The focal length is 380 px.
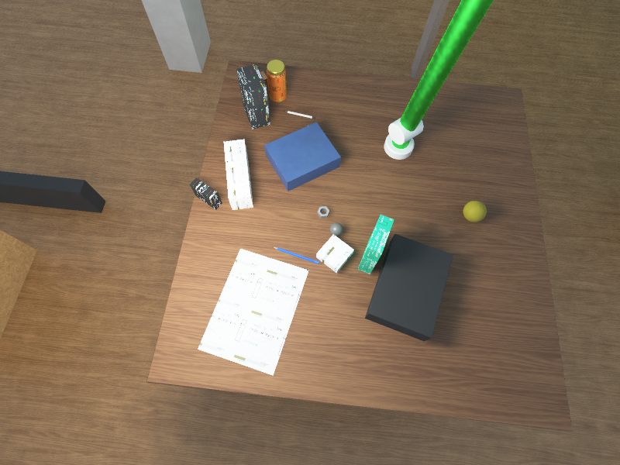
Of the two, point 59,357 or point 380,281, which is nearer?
point 380,281

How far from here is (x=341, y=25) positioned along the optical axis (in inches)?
100.71

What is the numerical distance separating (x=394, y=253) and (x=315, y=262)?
0.224 metres

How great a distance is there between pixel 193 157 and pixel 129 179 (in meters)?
0.355

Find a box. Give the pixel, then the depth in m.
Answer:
[238,174], 1.125 m

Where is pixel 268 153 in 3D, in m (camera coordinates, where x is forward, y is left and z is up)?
(1.187, 0.130, 0.246)

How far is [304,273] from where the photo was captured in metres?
1.083

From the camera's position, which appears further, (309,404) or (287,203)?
(309,404)

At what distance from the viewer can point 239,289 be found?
1061mm

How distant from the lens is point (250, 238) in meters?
1.122

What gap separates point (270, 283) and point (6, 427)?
1.425 meters

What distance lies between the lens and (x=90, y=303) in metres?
1.788

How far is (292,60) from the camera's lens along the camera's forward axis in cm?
242.6

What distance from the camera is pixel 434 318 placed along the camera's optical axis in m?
0.976

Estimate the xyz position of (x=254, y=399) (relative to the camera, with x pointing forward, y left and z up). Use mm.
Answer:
(1644, 240, -723)

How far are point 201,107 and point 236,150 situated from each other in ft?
4.191

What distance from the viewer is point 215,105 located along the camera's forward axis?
89.21 inches
